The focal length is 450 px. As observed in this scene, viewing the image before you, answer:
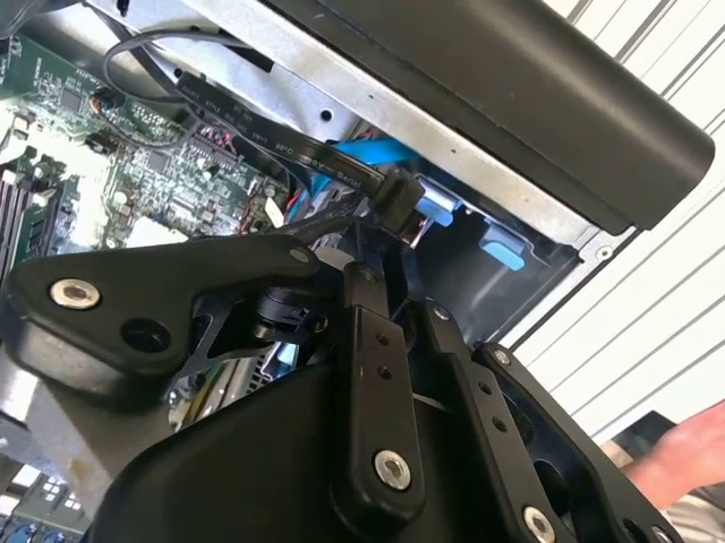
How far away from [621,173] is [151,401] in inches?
5.30

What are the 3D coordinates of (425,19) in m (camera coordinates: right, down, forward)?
(0.016, -0.064, 0.114)

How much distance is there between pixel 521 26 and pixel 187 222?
267 mm

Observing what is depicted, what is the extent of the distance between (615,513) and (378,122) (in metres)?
0.107

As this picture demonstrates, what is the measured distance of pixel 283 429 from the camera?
72 millimetres

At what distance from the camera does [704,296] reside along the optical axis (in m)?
0.338

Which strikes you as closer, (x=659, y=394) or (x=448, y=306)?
(x=448, y=306)

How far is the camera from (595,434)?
0.433 meters

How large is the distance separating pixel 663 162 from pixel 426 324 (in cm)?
8.5

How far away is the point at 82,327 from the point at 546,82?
0.122 meters

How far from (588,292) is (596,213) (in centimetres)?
23.2

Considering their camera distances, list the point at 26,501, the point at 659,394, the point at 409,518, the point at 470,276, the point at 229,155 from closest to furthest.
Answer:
the point at 409,518 → the point at 470,276 → the point at 229,155 → the point at 26,501 → the point at 659,394

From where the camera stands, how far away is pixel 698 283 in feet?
1.086

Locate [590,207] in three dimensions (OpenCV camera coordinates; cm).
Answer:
(7.0, -1.9, 13.7)

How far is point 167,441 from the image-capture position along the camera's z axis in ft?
0.205

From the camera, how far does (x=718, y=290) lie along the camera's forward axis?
0.333 m

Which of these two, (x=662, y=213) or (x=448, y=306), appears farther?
(x=448, y=306)

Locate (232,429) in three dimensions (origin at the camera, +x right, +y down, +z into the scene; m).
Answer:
(-0.019, 0.024, 0.068)

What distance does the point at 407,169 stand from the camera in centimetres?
15.0

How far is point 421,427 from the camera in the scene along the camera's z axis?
0.285ft

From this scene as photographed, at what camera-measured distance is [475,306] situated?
0.208m

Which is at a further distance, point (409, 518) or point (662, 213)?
point (662, 213)

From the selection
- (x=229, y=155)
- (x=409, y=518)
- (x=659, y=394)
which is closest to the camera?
(x=409, y=518)
